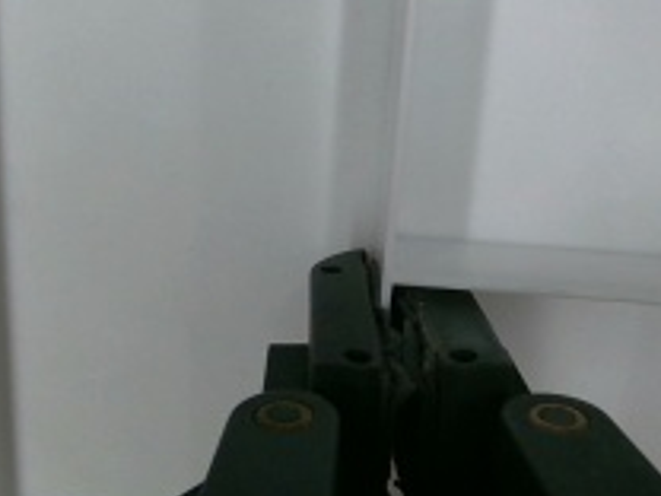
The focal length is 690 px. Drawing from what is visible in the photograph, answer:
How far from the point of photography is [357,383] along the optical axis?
8.1 centimetres

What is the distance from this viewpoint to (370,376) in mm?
81

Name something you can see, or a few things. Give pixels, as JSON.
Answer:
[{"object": "upright white divider", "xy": [376, 87]}]

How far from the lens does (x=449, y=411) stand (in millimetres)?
80

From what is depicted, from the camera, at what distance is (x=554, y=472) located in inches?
2.61
